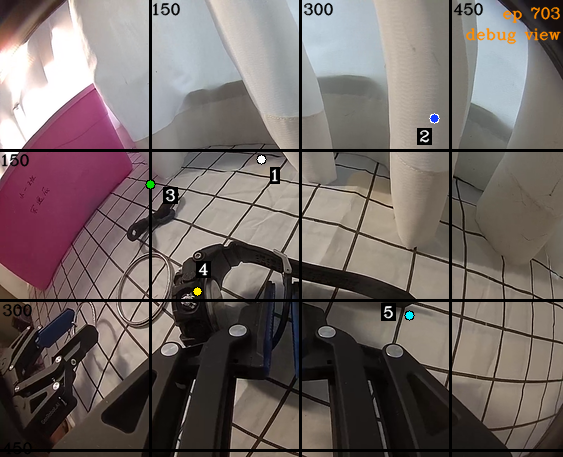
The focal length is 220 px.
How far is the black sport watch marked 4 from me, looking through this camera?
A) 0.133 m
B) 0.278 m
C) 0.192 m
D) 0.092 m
D
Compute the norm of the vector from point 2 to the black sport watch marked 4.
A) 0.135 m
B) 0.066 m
A
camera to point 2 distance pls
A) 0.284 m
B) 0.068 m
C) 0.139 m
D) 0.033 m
B
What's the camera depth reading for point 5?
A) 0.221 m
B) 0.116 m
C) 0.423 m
B
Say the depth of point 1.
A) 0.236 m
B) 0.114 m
A
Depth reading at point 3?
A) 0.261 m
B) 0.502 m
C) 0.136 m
A
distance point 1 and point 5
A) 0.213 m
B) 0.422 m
A
